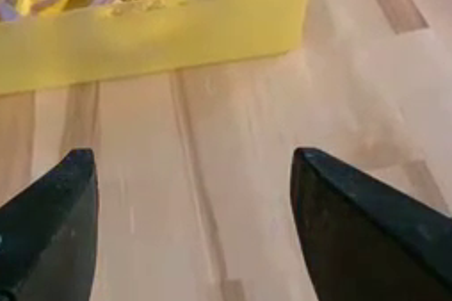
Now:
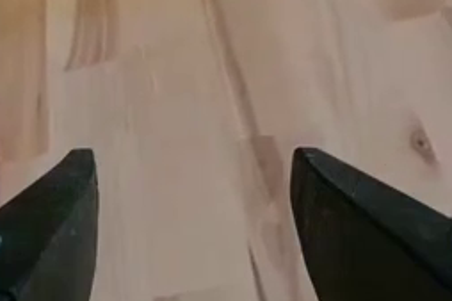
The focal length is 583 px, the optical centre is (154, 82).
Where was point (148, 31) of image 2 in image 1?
[128, 166]
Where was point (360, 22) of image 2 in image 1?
hidden
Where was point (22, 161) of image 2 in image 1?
out of view
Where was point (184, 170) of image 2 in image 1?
out of view
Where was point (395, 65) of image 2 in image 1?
hidden
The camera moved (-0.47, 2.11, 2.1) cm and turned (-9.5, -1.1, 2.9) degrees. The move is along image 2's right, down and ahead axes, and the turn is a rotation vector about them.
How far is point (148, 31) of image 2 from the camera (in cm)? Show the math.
Same point in image 1: (128, 166)
Lens distortion: small
Without the rotation = (128, 166) rotated by (9.5, 1.1, -2.9) degrees = (141, 70)
Shift in y = 70 - 31 = 39 px
Pixels from centre = 70 - 82 = -12 px
Depth = (focal length * move down - pixels from centre * move ahead) / shift = (583 * 2.11 - (-12) * 2.1) / 39 = (1230.13 - (-25.2)) / 39 = 1255.33 / 39 = 32.2 cm
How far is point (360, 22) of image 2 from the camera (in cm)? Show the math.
Same point in image 1: hidden, so can't triangulate
Depth by eye: about 29.7 cm
